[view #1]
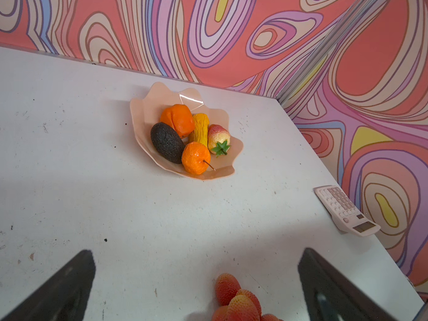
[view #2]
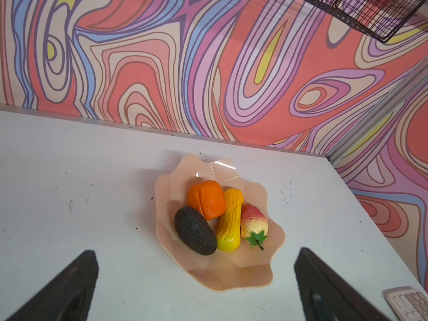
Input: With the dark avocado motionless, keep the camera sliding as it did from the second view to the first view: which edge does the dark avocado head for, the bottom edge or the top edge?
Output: the top edge
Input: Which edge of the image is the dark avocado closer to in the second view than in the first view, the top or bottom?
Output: bottom
